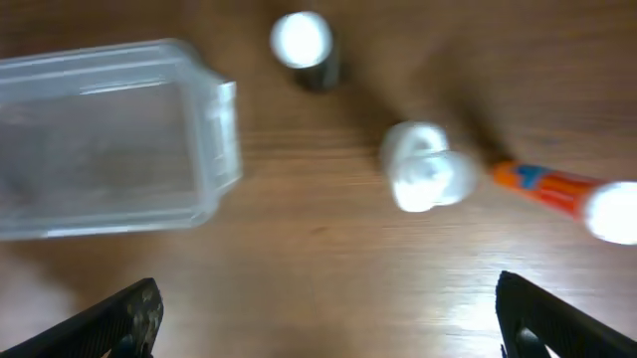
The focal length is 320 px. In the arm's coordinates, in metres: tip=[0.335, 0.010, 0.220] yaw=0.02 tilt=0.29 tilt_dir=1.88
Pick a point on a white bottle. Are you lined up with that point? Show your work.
White bottle: pixel (430, 172)
Spot straight below the gripper: (337, 179)
Offset right in the image ≈ 0.054 m
Offset up in the image ≈ 0.026 m
Image right, in the arm's axes = (cos(yaw), sin(yaw)) = (cos(0.02), sin(0.02)) = (1.000, 0.020)
Image up, in the arm's axes = (-sin(yaw), cos(yaw)) = (-0.020, 1.000)
Move = offset right × image right + offset up × image up = 0.054 × (1.000, 0.020) + 0.026 × (-0.020, 1.000) = (0.053, 0.027) m
New position = tip + move = (0.335, 0.010) + (0.053, 0.027) = (0.388, 0.037) m
Length of the move = √(0.053² + 0.027²) = 0.059 m
Lined up (within 0.02 m)? 0.059 ≥ 0.02, so no
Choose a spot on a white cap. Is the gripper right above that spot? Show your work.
White cap: pixel (609, 213)
Spot straight below the gripper: (337, 179)
Offset right in the image ≈ 0.148 m
Offset up in the image ≈ 0.005 m (measured parallel to the ground, though from here the point appears below the landing spot)
Image right, in the arm's axes = (cos(yaw), sin(yaw)) = (cos(0.02), sin(0.02)) = (1.000, 0.020)
Image up, in the arm's axes = (-sin(yaw), cos(yaw)) = (-0.020, 1.000)
Move = offset right × image right + offset up × image up = 0.148 × (1.000, 0.020) + 0.005 × (-0.020, 1.000) = (0.148, 0.008) m
New position = tip + move = (0.335, 0.010) + (0.148, 0.008) = (0.483, 0.018) m
Length of the move = √(0.148² + 0.008²) = 0.148 m
Lined up (within 0.02 m)? 0.148 ≥ 0.02, so no
